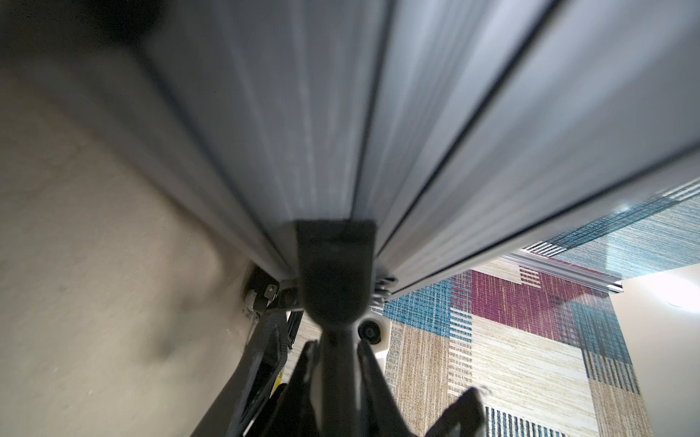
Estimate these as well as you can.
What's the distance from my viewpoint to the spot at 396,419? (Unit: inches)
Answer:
2.4 in.
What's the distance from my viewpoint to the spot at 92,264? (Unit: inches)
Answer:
3.9 in.
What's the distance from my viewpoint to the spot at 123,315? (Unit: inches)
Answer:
4.8 in.
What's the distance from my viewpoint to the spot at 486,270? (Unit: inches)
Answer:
29.7 in.
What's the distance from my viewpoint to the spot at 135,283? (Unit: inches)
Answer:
4.8 in.
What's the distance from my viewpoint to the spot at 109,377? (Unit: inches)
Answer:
4.8 in.
